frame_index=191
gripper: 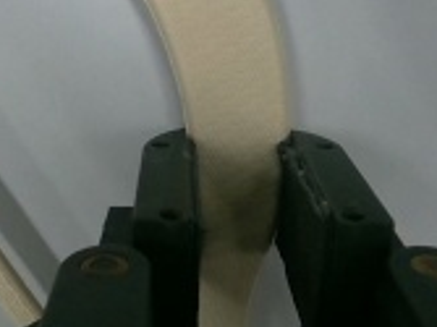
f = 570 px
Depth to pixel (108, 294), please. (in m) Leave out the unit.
0.06
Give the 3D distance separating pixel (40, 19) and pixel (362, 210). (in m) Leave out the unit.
0.06
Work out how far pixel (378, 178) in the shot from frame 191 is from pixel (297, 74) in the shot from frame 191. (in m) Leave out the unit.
0.03
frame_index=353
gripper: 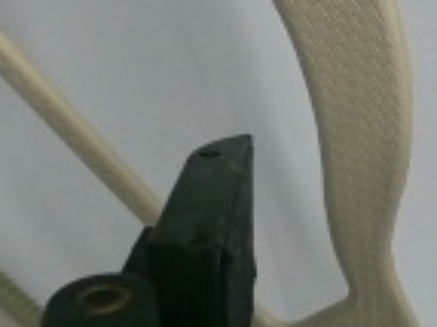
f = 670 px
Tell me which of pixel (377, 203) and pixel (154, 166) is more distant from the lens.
pixel (154, 166)
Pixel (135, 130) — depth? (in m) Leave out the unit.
0.22
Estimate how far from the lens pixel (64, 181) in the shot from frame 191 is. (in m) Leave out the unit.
0.11
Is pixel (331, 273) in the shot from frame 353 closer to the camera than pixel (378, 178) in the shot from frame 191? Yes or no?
no
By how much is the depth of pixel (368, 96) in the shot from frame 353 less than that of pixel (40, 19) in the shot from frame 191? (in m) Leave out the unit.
0.02
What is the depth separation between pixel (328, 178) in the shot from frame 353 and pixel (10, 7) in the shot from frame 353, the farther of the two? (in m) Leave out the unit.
0.13
